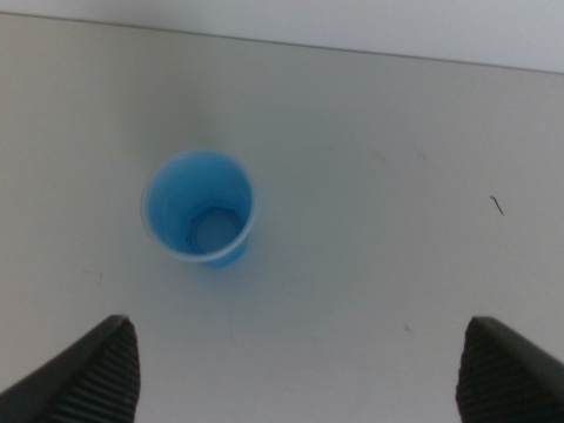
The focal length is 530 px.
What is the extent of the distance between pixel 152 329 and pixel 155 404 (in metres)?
0.05

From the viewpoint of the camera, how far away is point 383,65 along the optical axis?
45.7cm

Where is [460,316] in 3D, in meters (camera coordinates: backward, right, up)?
(-0.390, 0.129, -0.076)

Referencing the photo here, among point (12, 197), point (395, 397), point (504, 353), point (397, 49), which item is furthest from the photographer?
point (397, 49)

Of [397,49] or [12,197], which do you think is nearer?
[12,197]

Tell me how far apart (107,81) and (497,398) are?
40.9cm

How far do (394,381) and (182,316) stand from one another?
6.23 inches

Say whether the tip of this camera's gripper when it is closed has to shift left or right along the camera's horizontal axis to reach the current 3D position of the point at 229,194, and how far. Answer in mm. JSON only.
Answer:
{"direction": "left", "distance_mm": 43}

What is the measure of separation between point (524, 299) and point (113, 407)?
0.36 m

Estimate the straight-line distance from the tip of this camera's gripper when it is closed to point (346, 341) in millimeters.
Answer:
277

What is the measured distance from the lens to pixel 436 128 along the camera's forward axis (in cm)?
44.1

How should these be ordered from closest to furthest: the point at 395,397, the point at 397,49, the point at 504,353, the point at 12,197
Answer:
the point at 504,353
the point at 395,397
the point at 12,197
the point at 397,49

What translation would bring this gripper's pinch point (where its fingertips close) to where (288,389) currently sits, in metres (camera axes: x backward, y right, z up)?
(-0.256, 0.000, -0.094)

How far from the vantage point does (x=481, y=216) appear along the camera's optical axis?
1.364ft

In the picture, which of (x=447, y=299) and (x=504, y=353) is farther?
(x=447, y=299)

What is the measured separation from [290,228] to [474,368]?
1.001 feet

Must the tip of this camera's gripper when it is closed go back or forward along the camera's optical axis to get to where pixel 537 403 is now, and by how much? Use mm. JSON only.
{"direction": "back", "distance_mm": 30}

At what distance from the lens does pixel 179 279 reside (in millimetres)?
401

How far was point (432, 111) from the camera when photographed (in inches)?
17.56

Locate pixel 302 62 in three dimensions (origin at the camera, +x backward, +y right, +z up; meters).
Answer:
(-0.457, 0.018, 0.127)

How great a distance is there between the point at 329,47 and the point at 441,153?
12.9cm

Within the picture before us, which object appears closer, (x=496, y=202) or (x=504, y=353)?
(x=504, y=353)

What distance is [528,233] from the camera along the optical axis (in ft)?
1.34

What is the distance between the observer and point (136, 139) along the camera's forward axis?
0.42 metres

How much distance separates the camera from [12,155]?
16.50 inches

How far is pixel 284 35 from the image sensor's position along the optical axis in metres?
0.45

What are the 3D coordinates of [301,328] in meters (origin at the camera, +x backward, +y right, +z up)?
(-0.388, 0.014, -0.085)
